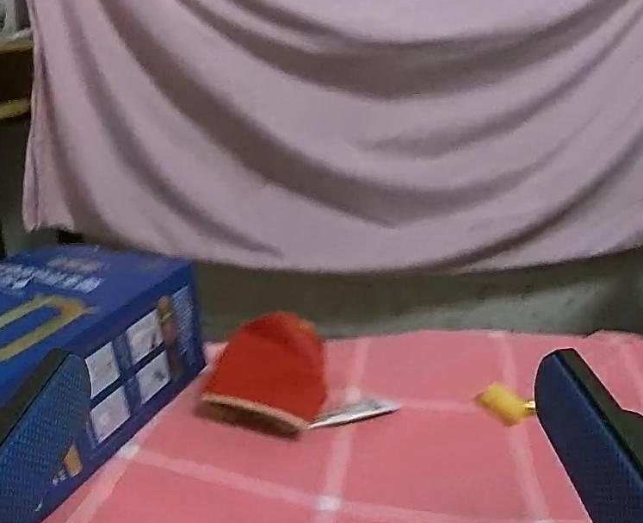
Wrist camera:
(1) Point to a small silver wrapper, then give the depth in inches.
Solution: (356,411), 12 in
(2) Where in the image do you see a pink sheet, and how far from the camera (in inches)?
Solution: (408,36), 36 in
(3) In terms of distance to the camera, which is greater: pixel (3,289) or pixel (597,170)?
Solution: pixel (597,170)
